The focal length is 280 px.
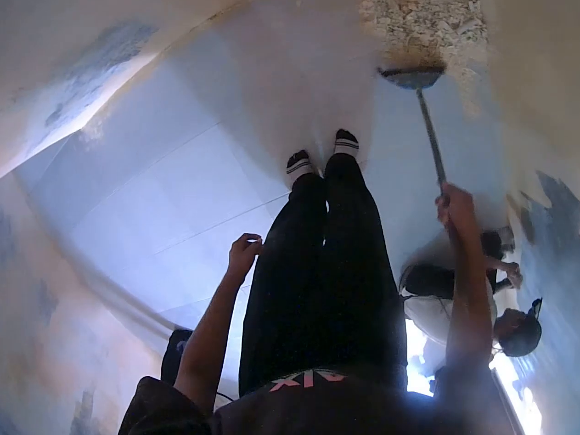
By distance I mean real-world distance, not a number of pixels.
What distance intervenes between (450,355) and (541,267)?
111.1cm

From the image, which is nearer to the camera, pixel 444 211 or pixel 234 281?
pixel 444 211

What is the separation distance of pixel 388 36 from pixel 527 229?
113.1cm

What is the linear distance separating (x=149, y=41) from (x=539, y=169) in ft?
5.156

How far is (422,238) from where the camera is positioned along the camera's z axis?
1352 mm

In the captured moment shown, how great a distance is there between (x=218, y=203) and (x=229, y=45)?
70.9 centimetres

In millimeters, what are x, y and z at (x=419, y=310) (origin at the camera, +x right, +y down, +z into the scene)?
(659, 507, 1315)

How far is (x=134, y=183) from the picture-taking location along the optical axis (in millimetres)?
1382

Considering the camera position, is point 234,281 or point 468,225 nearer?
point 468,225

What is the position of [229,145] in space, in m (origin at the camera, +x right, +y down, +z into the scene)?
(-0.270, -0.306, 1.176)

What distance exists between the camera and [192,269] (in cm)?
153.4

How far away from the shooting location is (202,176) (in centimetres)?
127.5

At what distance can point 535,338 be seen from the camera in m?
0.771

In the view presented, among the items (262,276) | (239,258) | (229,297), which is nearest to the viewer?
(229,297)

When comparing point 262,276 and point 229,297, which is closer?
point 229,297

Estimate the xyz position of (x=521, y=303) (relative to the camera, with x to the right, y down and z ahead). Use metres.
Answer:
(1.509, 0.633, 1.352)

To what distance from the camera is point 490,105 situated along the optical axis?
92.1 centimetres

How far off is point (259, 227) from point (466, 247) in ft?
3.317

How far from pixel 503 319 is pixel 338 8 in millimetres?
1537

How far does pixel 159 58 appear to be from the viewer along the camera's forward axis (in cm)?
92.2

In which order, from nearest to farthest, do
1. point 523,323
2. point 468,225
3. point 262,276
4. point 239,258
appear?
point 468,225, point 239,258, point 262,276, point 523,323

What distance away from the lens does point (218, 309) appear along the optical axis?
550mm

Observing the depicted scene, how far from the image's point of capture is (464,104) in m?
0.994
